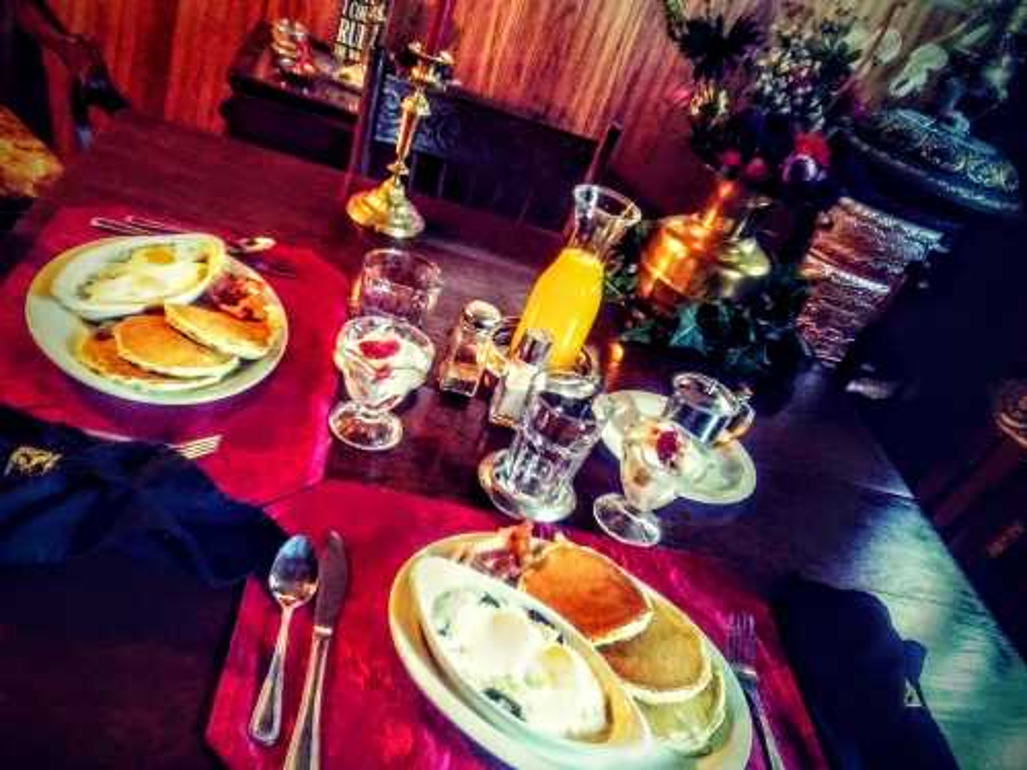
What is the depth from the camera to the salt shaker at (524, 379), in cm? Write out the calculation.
Edges: (541, 330), (498, 426)
Real size across the line of sight ≈ 14.7 cm
Size in the image = √((541 - 498)² + (426 - 330)²) = 105 px
Focal length ≈ 750 px
Distance = focal length · real size / size in the image = 750 · 14.7 / 105 = 105.0 cm
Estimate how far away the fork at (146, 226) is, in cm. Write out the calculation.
Edges: (89, 221), (294, 267)
Real size across the line of sight ≈ 32.2 cm
Size in the image = √((294 - 89)² + (267 - 221)²) = 210 px
Distance = focal length · real size / size in the image = 750 · 32.2 / 210 = 115.0 cm
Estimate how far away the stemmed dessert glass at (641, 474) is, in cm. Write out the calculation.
Edges: (676, 423), (617, 541)
Real size across the line of sight ≈ 17.5 cm
Size in the image = √((676 - 617)² + (541 - 423)²) = 132 px
Distance = focal length · real size / size in the image = 750 · 17.5 / 132 = 99.4 cm
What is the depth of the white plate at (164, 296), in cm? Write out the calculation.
Edges: (26, 324), (286, 311)
Real size across the line of sight ≈ 30.4 cm
Size in the image = √((286 - 26)² + (324 - 311)²) = 260 px
Distance = focal length · real size / size in the image = 750 · 30.4 / 260 = 87.7 cm
